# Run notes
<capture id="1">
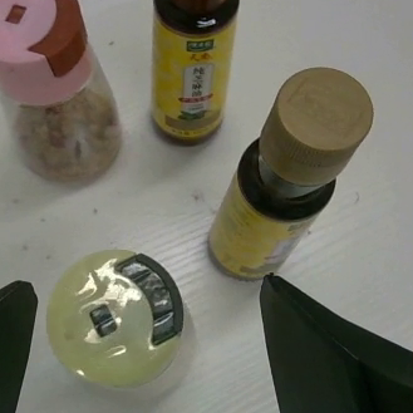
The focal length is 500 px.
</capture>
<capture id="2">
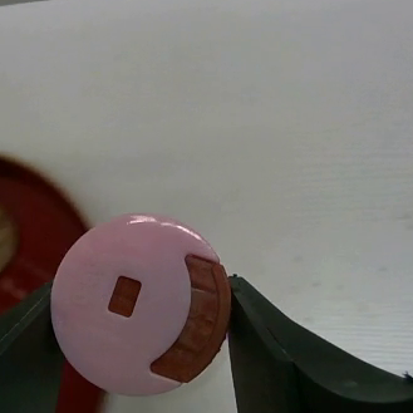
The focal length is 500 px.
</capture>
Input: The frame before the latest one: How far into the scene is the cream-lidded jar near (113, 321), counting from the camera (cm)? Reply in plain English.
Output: Looking through the camera, the cream-lidded jar near (113, 321) is about 16.6 cm away.
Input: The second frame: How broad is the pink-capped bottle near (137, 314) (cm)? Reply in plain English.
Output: The pink-capped bottle near (137, 314) is roughly 4.5 cm across.
